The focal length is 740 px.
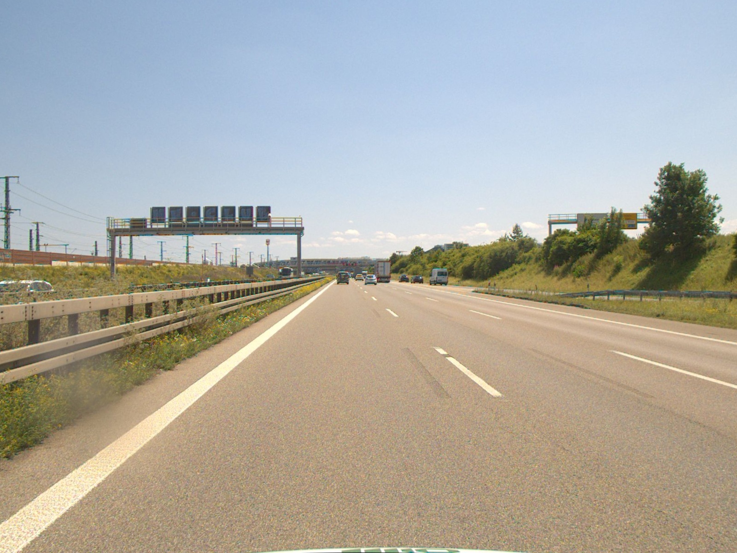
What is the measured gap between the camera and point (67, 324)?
397 inches

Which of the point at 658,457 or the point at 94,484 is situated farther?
the point at 658,457

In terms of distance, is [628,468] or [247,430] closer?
[628,468]

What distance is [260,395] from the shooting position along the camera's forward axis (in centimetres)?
936

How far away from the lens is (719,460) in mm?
6330

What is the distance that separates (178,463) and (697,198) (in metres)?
62.7

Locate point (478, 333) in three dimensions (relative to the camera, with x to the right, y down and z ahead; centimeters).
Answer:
(290, 144, 1963)

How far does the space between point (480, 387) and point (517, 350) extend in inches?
210

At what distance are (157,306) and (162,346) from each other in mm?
3658

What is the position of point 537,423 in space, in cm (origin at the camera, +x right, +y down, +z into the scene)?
(179, 148, 788)

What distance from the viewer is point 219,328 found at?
54.3ft

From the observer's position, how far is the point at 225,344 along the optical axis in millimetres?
16009

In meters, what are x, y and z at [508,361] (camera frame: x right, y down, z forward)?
(2.51, 1.46, 13.37)

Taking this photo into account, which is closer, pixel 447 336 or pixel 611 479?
pixel 611 479

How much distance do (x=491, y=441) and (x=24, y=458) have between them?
13.2ft

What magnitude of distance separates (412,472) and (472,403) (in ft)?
10.6

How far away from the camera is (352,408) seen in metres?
8.48

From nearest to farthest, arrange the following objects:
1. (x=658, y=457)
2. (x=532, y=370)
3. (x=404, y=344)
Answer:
(x=658, y=457) → (x=532, y=370) → (x=404, y=344)

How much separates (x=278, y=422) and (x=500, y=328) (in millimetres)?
14460

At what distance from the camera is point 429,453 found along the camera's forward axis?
21.2 ft

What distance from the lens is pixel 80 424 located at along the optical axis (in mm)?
7478

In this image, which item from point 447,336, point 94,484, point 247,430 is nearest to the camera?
point 94,484

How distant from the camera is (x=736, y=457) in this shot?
6.41 meters
